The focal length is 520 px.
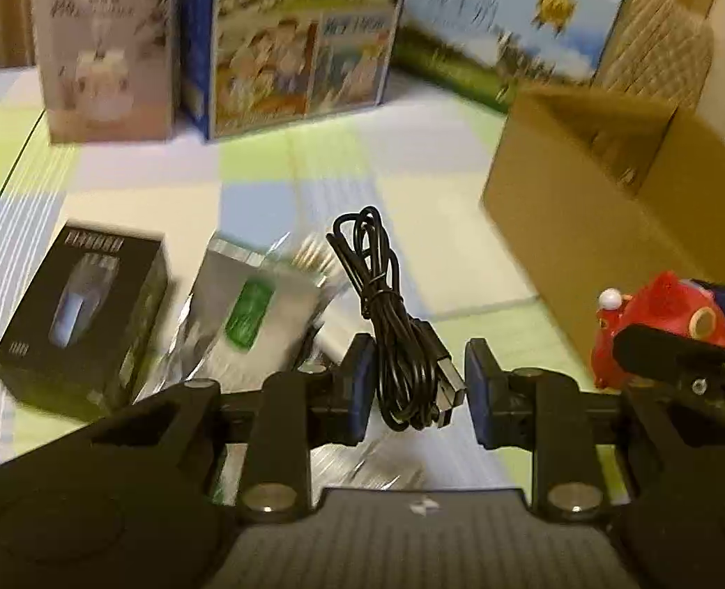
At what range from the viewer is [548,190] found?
1.210 ft

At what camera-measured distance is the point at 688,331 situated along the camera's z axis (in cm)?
15.5

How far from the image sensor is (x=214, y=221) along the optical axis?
0.42 meters

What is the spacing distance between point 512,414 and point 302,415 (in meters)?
0.04

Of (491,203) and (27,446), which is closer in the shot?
(27,446)

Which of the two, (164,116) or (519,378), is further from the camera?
(164,116)

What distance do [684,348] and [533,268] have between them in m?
0.27

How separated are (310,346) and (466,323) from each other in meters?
0.13

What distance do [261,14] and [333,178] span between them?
17.0cm

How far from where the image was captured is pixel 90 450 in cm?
7.1

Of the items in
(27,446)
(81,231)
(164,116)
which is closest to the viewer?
(27,446)

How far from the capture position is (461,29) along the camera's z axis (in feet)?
1.92

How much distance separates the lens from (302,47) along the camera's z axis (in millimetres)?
471

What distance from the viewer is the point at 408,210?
1.522ft

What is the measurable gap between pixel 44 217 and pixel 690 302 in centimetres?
45.4

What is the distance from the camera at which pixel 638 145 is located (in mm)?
466

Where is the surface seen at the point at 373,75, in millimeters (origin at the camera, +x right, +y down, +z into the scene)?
(9, -245, 548)

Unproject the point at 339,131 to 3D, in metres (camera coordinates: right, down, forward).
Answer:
(-0.027, -0.174, 0.539)

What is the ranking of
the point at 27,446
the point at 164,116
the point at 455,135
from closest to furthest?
the point at 27,446, the point at 164,116, the point at 455,135

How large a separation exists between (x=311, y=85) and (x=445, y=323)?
0.30 meters

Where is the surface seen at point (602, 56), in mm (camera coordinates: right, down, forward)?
(275, -270, 508)

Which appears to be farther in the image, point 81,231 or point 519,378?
point 81,231

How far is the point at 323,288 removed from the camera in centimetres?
35.7
